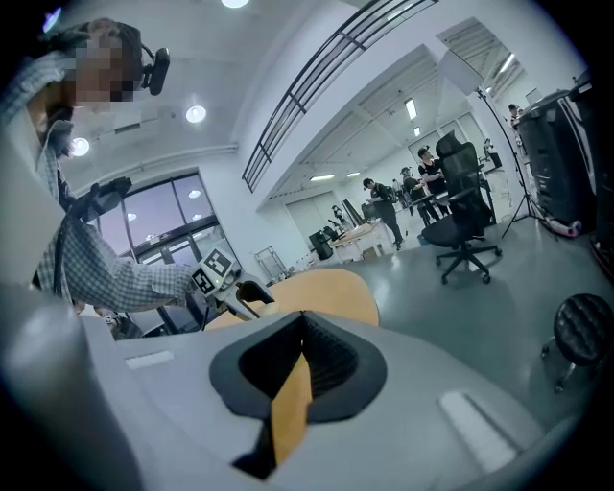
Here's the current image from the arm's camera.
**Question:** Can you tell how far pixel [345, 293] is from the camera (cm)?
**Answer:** 41.2 cm.

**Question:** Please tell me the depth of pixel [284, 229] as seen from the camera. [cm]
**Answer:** 456.1 cm.

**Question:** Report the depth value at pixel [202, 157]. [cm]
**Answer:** 339.1 cm.

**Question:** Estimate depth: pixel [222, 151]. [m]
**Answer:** 3.621 m.

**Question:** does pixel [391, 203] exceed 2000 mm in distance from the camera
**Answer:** Yep.

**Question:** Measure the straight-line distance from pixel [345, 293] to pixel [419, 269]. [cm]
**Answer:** 142.5 cm.

